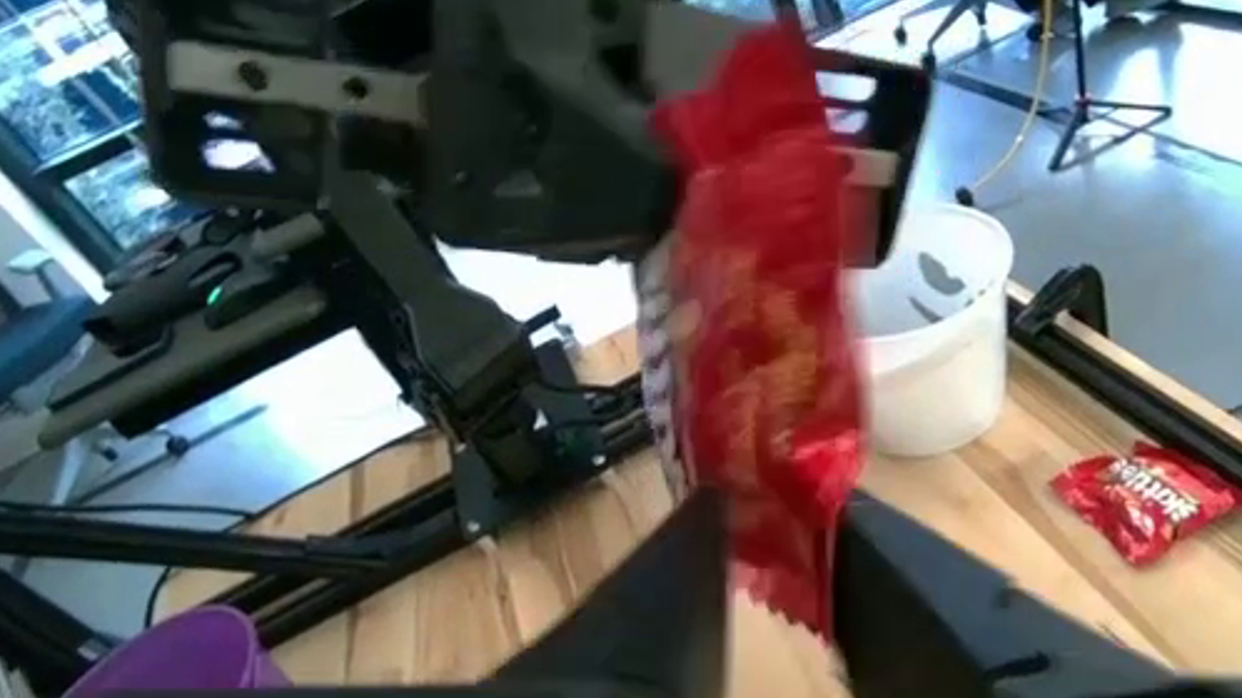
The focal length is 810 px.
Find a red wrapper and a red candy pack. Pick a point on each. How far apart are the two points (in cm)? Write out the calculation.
Red wrapper: at (749, 352), depth ≈ 10.5 cm
Red candy pack: at (1148, 494), depth ≈ 44.3 cm
Offset across the image ≈ 24.5 cm
Depth offset = 44.3 - 10.5 = 33.8 cm
Straight-line distance = sqrt(offset across the image^2 + depth offset^2) = sqrt(24.5^2 + 33.8^2) = 41.7 cm
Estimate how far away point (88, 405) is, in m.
0.954
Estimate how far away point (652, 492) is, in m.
0.605
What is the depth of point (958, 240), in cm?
54.5
